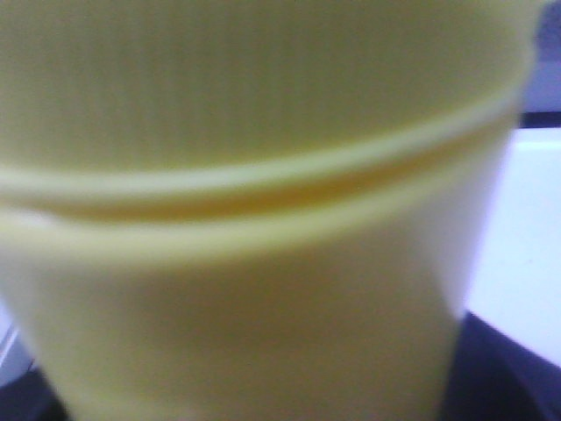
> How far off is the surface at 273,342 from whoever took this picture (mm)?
~207 millimeters
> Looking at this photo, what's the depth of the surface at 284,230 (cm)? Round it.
~29 centimeters
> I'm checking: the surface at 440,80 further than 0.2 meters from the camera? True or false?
true
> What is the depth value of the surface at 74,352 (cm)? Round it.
~19 centimeters
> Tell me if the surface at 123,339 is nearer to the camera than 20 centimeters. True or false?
true
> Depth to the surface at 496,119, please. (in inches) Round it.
~14 inches
